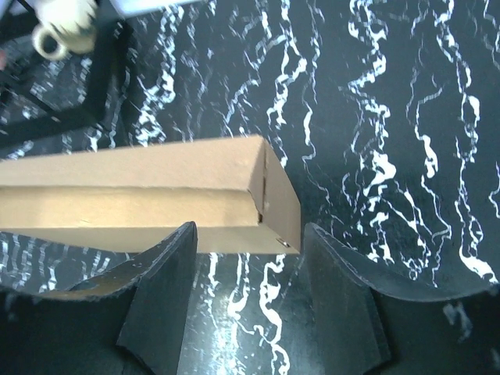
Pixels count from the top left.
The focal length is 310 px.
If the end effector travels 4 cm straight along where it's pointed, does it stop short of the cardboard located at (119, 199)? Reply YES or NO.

YES

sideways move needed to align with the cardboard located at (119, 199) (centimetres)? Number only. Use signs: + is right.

-10.2

